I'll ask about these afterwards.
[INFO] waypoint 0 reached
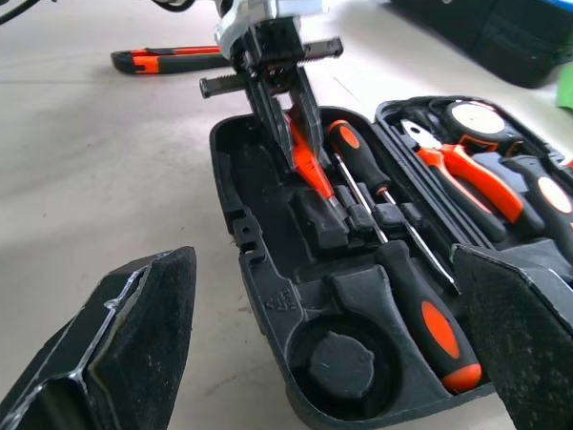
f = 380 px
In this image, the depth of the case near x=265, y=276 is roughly 21.4cm.
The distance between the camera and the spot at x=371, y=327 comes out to 20.3cm.
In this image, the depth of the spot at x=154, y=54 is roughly 38.8cm.
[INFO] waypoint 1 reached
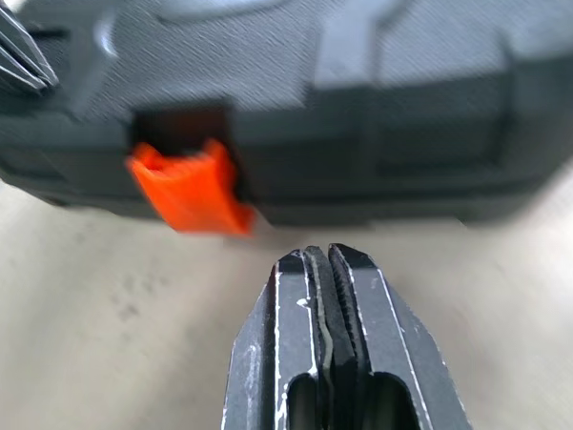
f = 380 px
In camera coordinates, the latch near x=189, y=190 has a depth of 11.1cm.
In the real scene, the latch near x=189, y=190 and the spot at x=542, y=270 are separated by 11.6cm, point to point.
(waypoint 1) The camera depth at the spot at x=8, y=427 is 14.2cm.
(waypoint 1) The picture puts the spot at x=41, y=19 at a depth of 15.9cm.
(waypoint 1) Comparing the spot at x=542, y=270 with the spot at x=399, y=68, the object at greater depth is the spot at x=542, y=270.
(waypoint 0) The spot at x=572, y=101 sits 40.2cm from the camera.
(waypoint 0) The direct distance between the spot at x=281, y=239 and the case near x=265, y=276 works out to 4.1cm.
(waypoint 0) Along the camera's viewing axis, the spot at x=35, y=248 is 23.9cm out.
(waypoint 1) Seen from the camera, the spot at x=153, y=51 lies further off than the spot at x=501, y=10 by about 3.6cm.
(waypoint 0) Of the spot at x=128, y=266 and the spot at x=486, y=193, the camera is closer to the spot at x=128, y=266.
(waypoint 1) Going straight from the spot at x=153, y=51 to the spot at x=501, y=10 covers 10.6cm.
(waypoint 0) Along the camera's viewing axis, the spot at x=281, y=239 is 25.0cm out.
